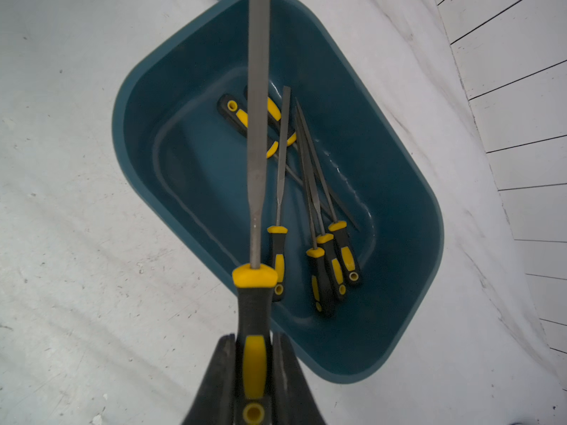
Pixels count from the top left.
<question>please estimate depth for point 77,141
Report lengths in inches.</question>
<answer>Point 77,141 sits about 6 in away.</answer>
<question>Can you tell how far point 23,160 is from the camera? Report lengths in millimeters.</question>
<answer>The depth is 141 mm.</answer>
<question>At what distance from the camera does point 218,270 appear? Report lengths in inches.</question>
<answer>Looks like 5 in.</answer>
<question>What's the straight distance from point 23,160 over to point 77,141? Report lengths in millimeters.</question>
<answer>Roughly 34 mm in a straight line.</answer>
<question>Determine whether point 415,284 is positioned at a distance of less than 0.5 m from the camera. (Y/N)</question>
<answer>Y</answer>
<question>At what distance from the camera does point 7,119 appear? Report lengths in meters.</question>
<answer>Roughly 0.14 m from the viewpoint.</answer>
